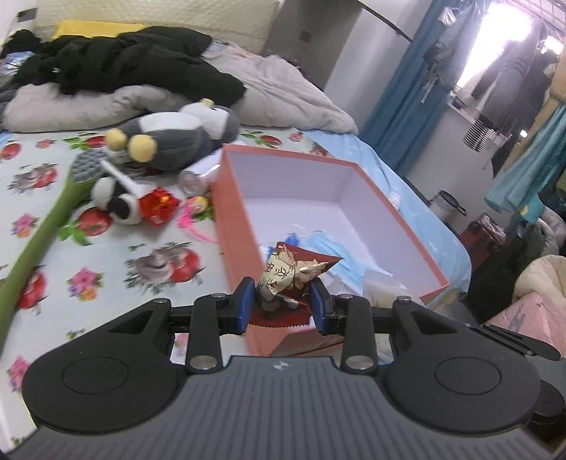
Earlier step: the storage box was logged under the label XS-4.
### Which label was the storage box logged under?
The storage box was logged under the label XS-4.

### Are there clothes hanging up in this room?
Yes, on the right side.

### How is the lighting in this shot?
The room is lit well enough to see clearly, with a very bright, washed-out patch behind the hanging clothes.

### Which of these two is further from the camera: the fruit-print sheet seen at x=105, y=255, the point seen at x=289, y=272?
fruit-print sheet

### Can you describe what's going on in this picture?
A dark gripper holds a shiny, crinkled brown and reddish item in front of an open pink-and-white box on a bed with a fruit and flower print, with plush toys and hanging clothes around it.

